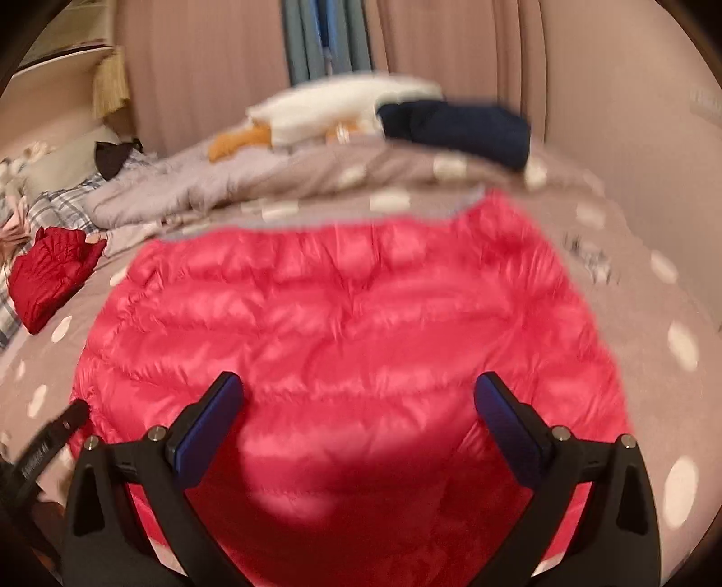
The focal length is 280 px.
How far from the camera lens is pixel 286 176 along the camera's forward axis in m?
0.46

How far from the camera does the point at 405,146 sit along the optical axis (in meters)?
0.47

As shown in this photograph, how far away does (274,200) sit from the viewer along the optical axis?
48.3 cm

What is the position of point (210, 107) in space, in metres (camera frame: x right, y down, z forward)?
(-0.763, -0.959, 1.013)

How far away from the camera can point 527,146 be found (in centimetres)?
40.3

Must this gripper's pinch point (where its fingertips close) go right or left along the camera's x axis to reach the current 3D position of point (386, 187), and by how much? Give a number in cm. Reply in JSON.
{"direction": "right", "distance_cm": 4.7}

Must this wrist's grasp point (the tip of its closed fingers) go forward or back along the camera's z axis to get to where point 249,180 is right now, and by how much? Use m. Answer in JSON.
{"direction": "forward", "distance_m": 0.346}

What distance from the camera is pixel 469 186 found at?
46.6 cm

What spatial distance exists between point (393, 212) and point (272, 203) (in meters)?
0.23

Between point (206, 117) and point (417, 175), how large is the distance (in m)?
1.28

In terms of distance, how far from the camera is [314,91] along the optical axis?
0.56 m

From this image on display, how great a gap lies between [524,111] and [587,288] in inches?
48.36

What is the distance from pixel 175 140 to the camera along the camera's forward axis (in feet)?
3.60

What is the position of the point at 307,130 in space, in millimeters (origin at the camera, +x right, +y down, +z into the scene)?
(-130, -408, 589)

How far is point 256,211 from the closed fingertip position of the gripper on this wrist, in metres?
0.45

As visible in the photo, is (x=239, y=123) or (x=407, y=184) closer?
(x=407, y=184)

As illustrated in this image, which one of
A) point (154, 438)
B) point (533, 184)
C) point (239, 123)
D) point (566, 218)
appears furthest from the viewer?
point (239, 123)

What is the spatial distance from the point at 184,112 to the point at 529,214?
159.6 centimetres

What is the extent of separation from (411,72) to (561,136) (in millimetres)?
768

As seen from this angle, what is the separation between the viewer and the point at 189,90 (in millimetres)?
924

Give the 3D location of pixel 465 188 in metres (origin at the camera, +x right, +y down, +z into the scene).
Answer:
(0.194, -0.198, 0.460)

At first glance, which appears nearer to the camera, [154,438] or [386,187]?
[154,438]

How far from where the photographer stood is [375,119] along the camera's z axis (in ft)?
1.86

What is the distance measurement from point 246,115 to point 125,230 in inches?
34.22

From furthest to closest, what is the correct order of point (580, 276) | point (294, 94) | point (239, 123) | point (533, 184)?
point (239, 123), point (294, 94), point (533, 184), point (580, 276)

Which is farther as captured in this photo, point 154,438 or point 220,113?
point 220,113

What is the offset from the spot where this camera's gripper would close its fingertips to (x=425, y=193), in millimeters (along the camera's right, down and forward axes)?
(113, -217, 325)
